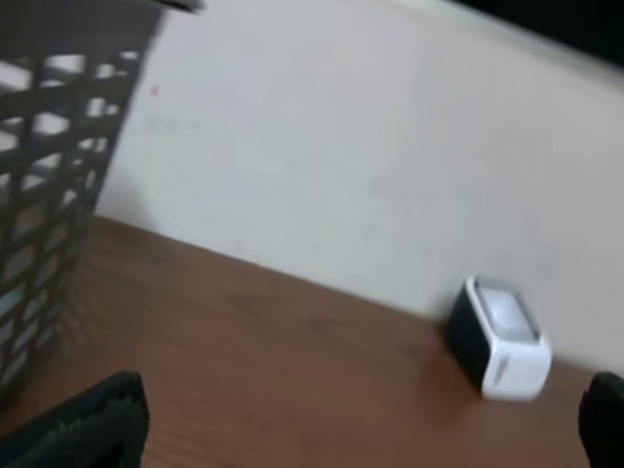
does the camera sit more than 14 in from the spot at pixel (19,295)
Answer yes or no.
no
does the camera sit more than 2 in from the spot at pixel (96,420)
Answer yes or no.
yes
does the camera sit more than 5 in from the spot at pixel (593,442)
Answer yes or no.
no
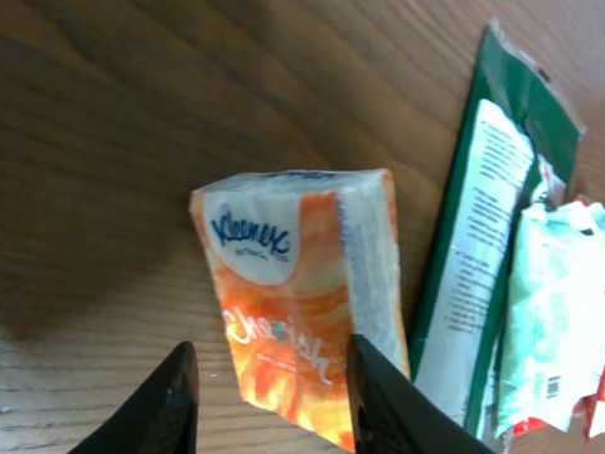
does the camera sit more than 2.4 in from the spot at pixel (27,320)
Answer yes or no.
yes
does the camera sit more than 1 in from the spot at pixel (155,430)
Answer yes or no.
yes
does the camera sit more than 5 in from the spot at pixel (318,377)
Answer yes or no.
no
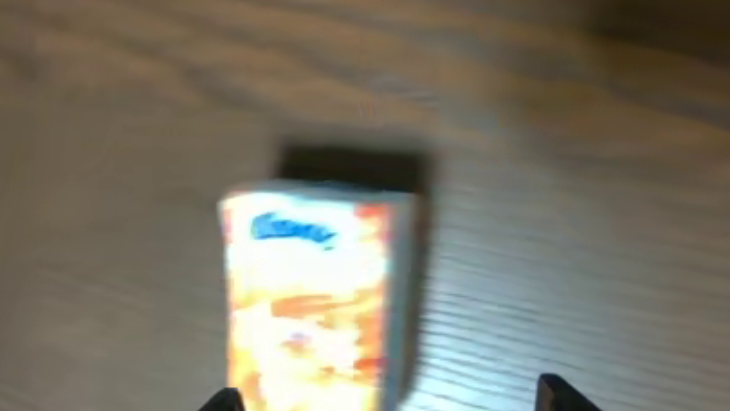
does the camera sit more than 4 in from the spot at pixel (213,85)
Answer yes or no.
yes
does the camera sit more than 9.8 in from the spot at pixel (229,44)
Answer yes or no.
no
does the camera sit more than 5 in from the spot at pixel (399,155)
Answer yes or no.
yes
